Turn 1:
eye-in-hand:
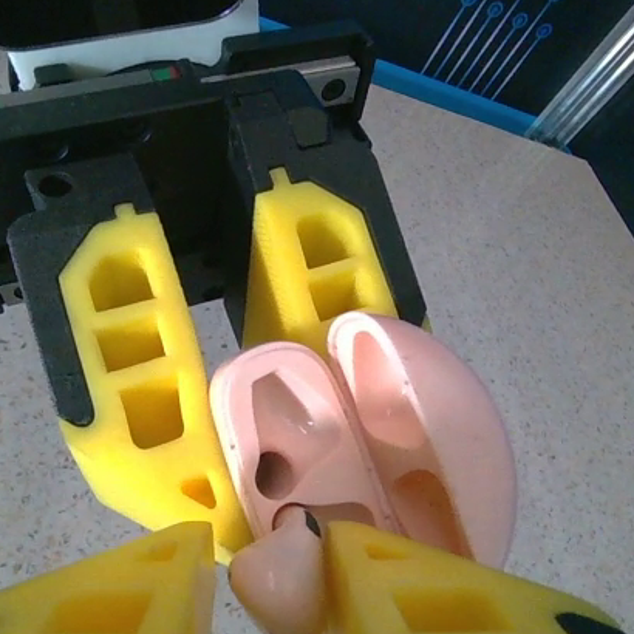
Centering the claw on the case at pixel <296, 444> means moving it 0.2 inches to the right and 0.4 inches up.
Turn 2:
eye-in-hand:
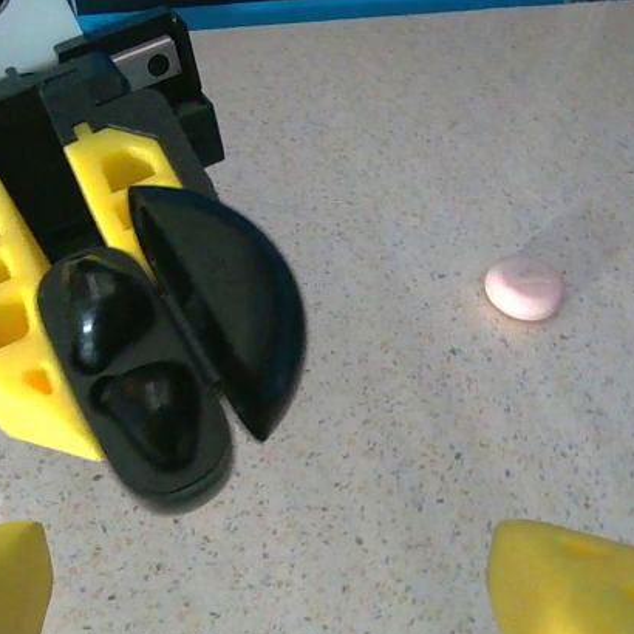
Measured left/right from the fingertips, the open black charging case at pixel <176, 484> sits 0.5 inches to the left.
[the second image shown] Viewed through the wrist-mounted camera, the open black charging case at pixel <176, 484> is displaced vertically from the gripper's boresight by 0.4 inches up.
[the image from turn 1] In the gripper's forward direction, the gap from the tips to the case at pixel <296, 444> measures 0.5 inches.
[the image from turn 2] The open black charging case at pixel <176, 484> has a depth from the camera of 3.6 inches.
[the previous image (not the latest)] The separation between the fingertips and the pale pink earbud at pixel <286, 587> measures 0.5 inches.
